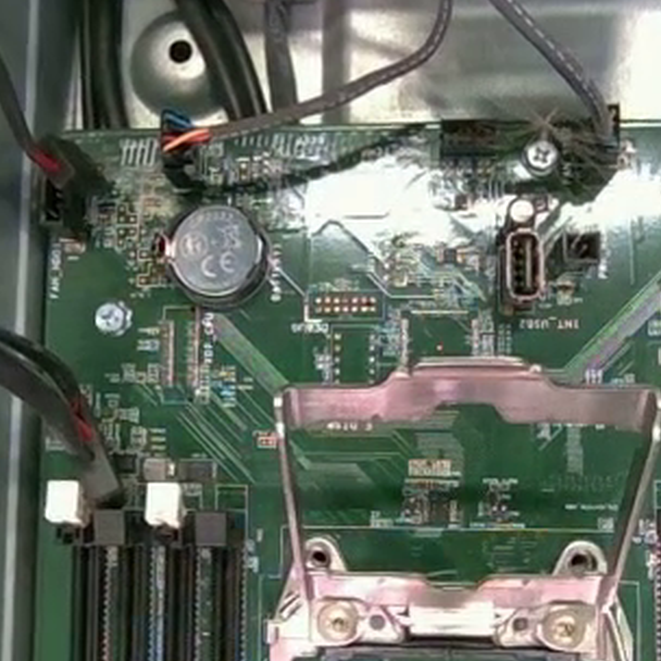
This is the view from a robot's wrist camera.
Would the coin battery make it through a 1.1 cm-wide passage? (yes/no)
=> No.
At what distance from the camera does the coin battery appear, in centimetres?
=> I'd estimate 18.2 cm.
